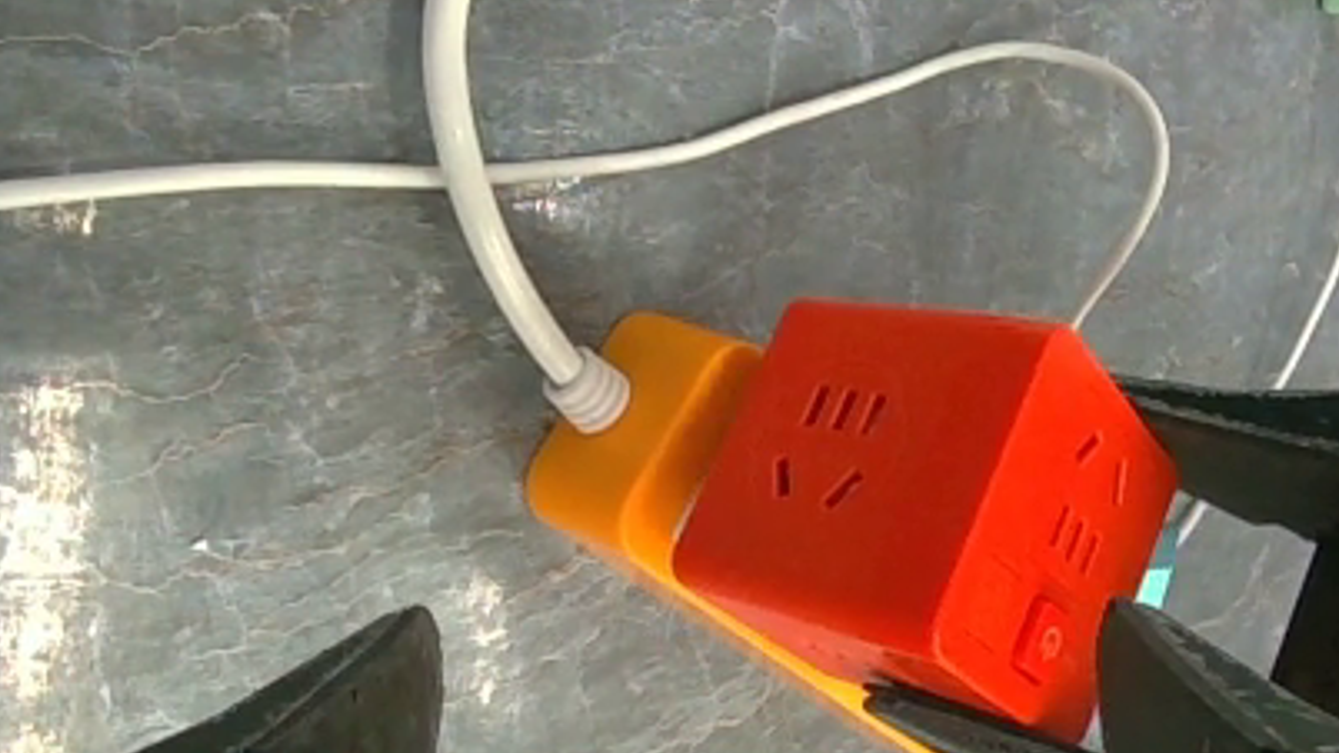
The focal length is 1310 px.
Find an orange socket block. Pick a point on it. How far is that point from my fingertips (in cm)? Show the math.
Where the fingertips would meet: at (767, 644), depth ≈ 14.9 cm
Orange socket block: at (937, 491), depth ≈ 20.6 cm
Ahead = object depth - fingertip depth = 20.6 - 14.9 = 5.7 cm
Right of the fingertips ≈ 2.6 cm
Down from the fingertips ≈ -1.7 cm
Straight-line distance = √(ahead² + right² + down²) = √(5.7² + 2.6² + (-1.7)²) = 6.5 cm
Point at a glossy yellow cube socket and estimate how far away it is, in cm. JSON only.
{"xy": [617, 491], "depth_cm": 24.6}
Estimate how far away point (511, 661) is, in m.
0.27
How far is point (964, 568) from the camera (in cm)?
19.9
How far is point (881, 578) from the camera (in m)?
0.20
